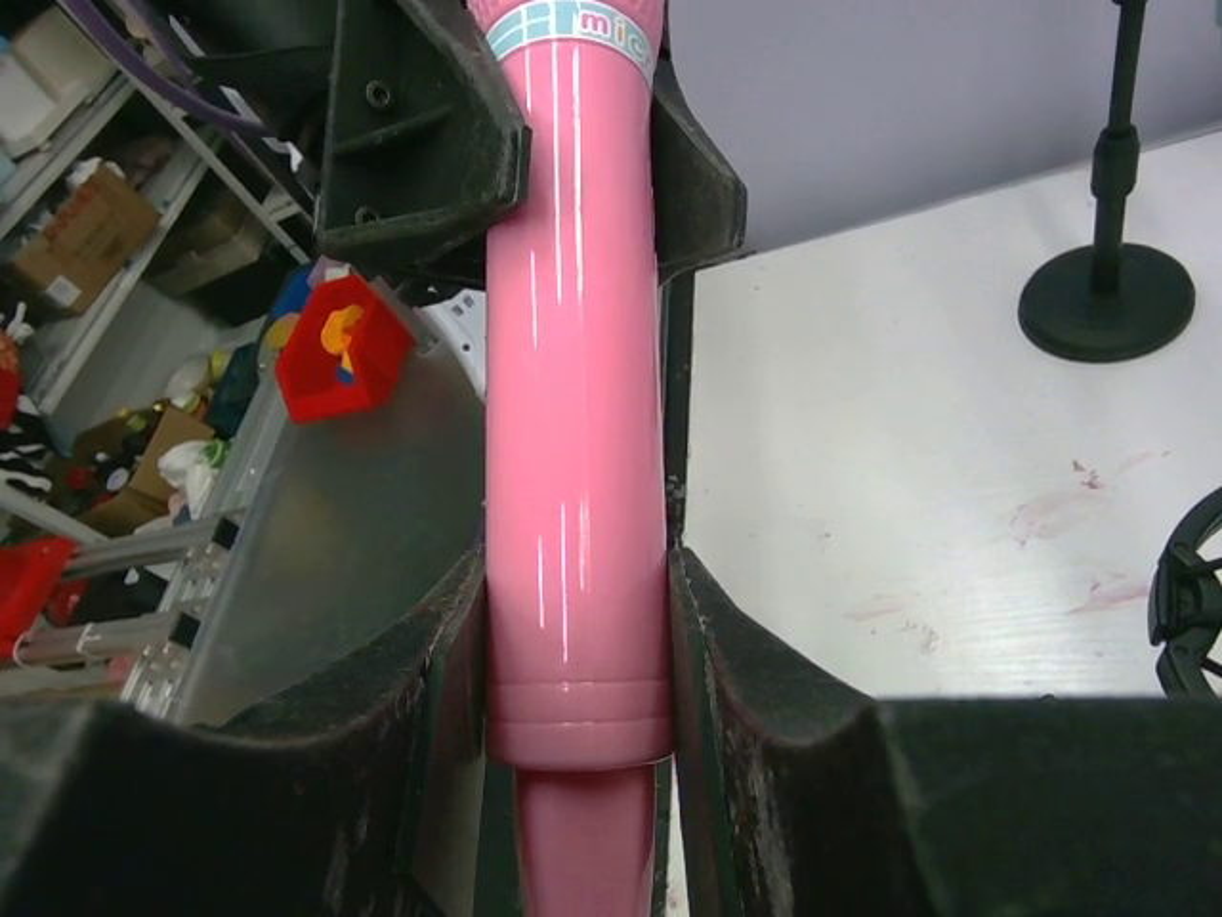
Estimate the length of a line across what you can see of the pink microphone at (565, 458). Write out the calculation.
True size ~ 3.1 cm
Edge pixels: (486, 459), (662, 457)
Apparent size = sqrt((662 - 486)**2 + (459 - 457)**2) = 176 px
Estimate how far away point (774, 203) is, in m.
0.745
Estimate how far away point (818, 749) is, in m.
0.043
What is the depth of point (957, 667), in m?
0.457
